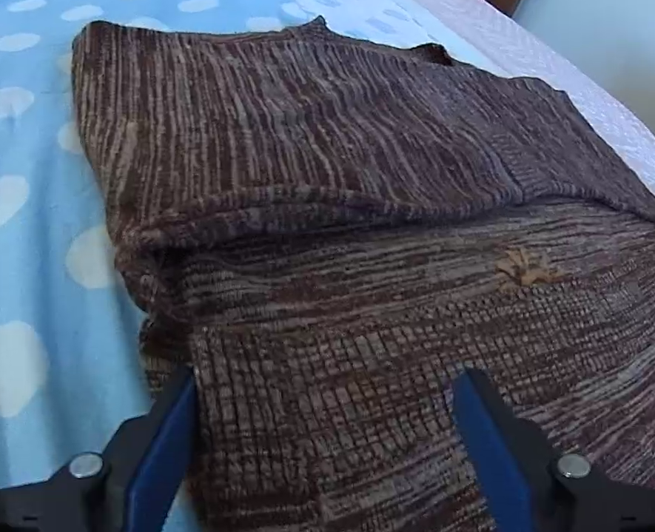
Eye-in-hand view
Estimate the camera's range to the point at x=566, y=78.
20.7 in

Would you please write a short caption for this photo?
Gripper above a folded brown knit garment

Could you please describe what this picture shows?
A brown and grey striped knit garment lies folded on light blue fabric with pale spots, with two black and blue gripper fingers in the foreground.

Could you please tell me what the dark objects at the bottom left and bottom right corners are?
Gripper fingers

